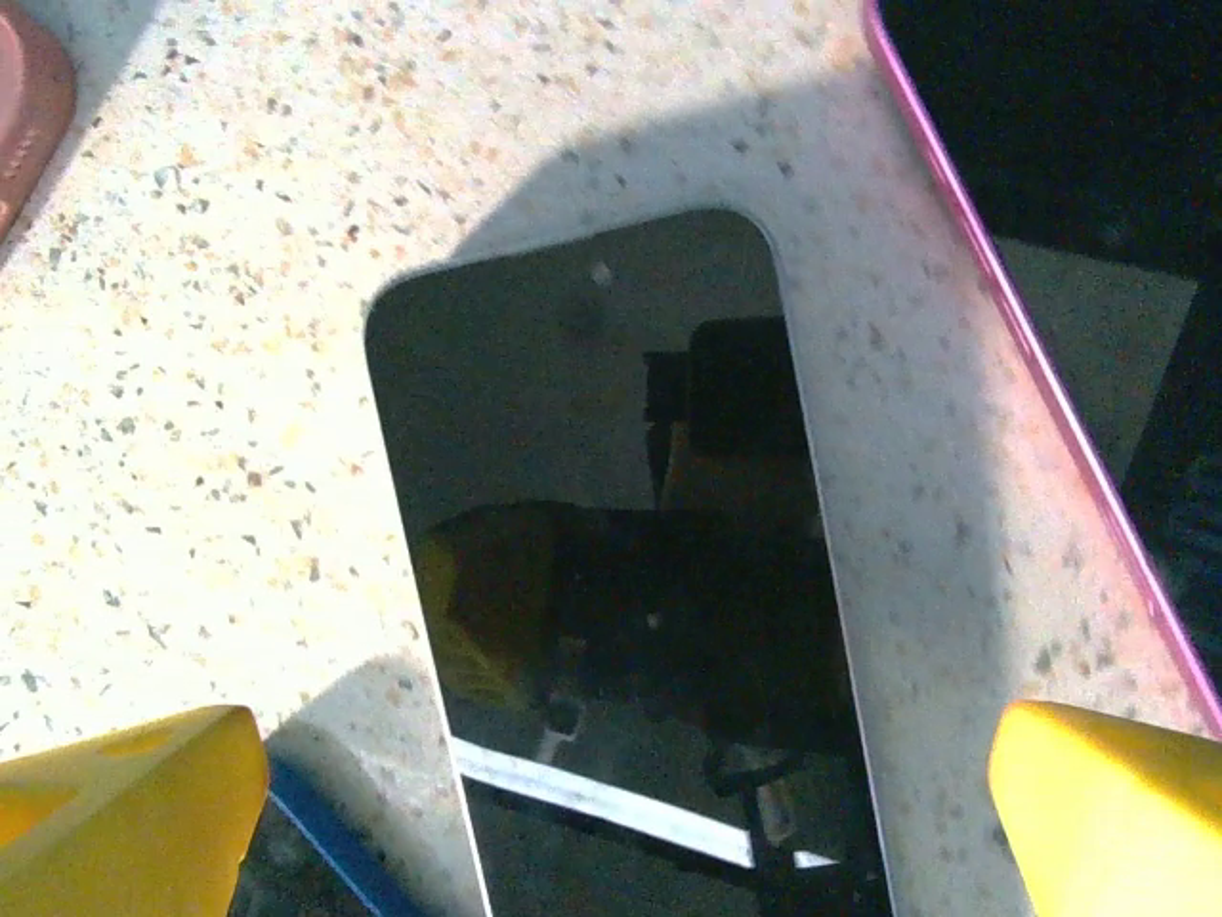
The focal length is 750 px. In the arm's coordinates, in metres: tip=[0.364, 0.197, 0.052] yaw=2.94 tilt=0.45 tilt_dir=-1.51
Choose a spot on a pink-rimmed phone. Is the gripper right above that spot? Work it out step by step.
Pink-rimmed phone: pixel (1070, 134)
Going straight down, the gripper lands at: (649, 664)
Offset right in the picture ≈ 0.065 m
Offset up in the picture ≈ 0.083 m
Picture right, in the arm's axes = (cos(yaw), sin(yaw)) = (cos(2.94), sin(2.94)) = (-0.980, 0.200)
Picture up, in the arm's axes = (-sin(yaw), cos(yaw)) = (-0.200, -0.980)
Move = offset right * picture right + offset up * picture up = 0.065 * (-0.980, 0.200) + 0.083 * (-0.200, -0.980) = (-0.080, -0.068) m
New position = tip + move = (0.364, 0.197) + (-0.080, -0.068) = (0.284, 0.129) m
Length of the move = sqrt((-0.080)^2 + (-0.068)^2) = 0.105 m
Lined up (within 0.02 m)? 0.105 >= 0.02, so no
